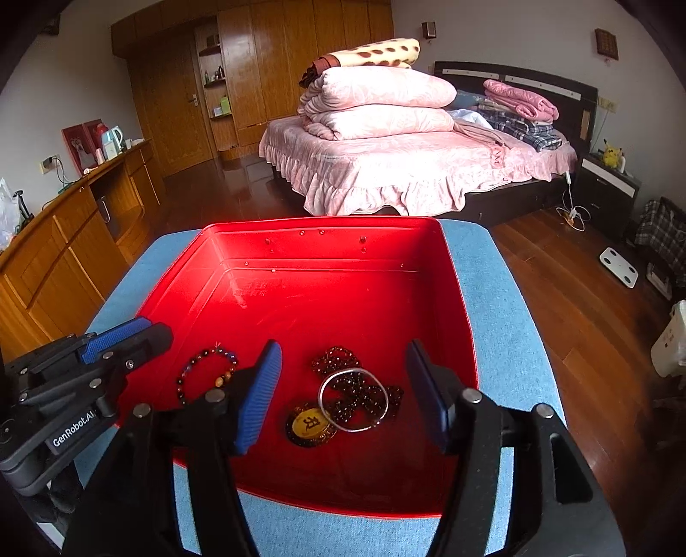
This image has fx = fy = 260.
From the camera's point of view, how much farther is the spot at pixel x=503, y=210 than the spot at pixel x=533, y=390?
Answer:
100.8 cm
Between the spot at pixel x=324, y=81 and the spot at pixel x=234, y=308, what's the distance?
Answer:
91.6 cm
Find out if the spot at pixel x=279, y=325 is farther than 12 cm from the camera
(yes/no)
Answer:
Yes
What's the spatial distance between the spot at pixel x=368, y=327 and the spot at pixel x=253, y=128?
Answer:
332.2 cm
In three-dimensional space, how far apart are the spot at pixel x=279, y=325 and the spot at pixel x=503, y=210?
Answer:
135.4 cm
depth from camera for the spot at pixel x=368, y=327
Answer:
23.1 cm
